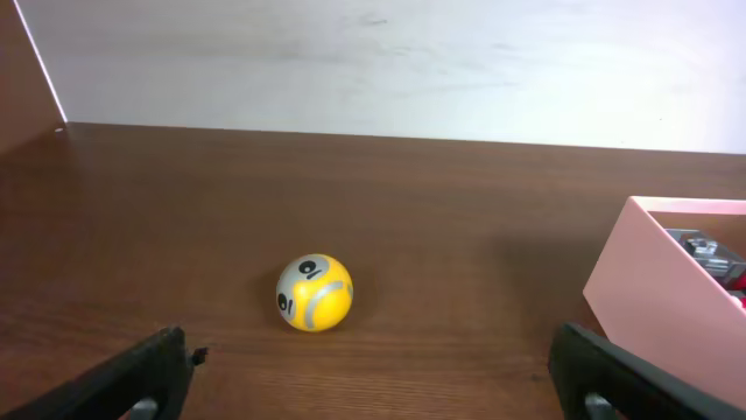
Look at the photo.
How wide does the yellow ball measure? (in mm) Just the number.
57
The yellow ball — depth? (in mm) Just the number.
274
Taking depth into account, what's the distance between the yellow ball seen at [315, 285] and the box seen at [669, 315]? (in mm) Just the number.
232
